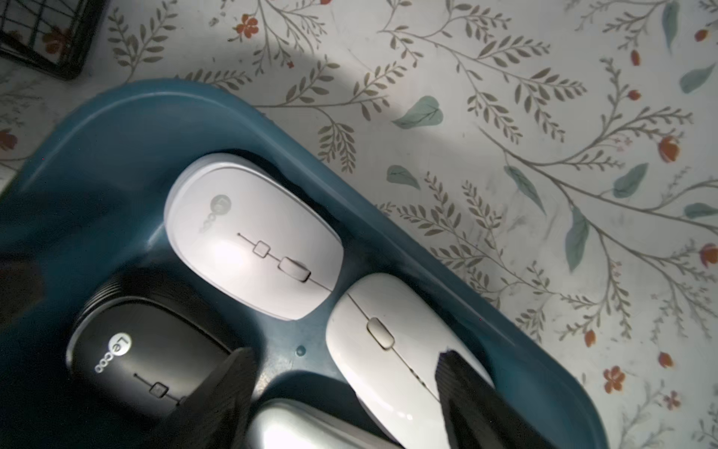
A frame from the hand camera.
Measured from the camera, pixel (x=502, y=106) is 16 centimetres away.
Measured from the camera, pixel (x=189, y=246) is 12 centimetres away.
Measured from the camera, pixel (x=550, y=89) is 17 centimetres away.
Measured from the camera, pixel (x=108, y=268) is 12 centimetres away.
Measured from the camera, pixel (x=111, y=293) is 11 centimetres away.
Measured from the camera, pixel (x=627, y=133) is 17 centimetres away.
